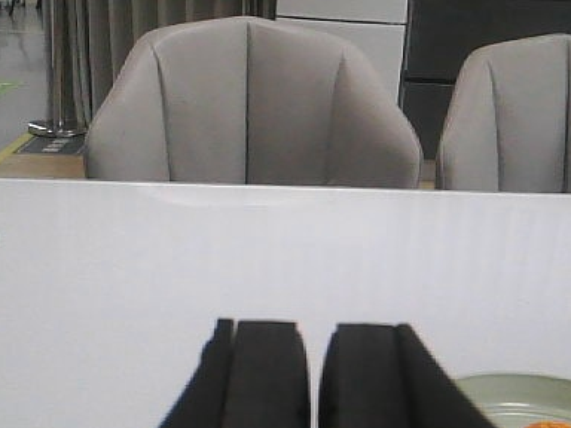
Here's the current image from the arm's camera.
In this image, the depth of point (88, 222) is roughly 73.7 cm.
In this image, the depth of point (427, 287) is roughly 62.9 cm.
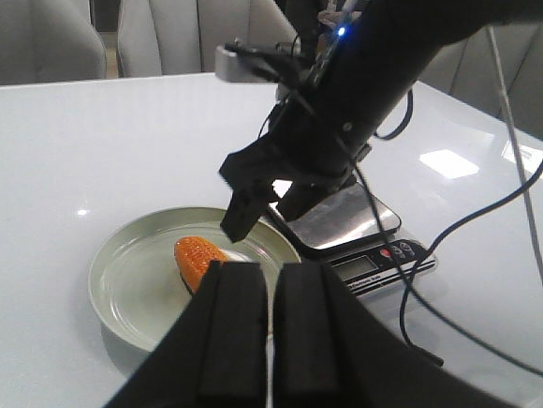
In this image, the depth of point (29, 385) is roughly 35.4 cm.
In this image, the depth of point (315, 356) is roughly 8.4 cm.
